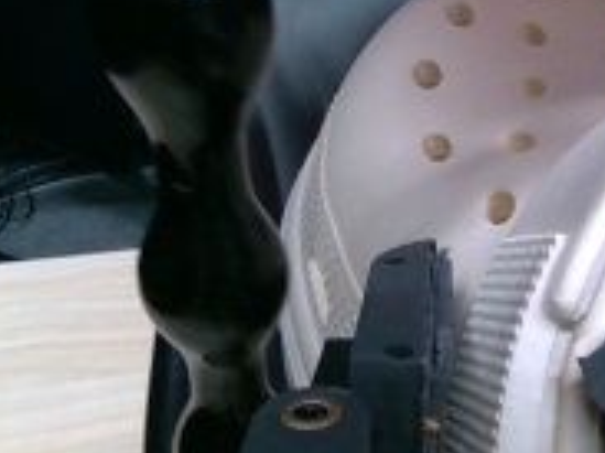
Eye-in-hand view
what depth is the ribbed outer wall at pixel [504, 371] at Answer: About 7.5 cm.
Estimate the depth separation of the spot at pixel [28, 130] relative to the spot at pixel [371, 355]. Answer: About 179.8 cm.
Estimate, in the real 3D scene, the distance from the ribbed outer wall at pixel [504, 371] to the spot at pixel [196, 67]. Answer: About 4.4 cm.
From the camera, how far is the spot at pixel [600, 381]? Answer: About 7.2 cm.
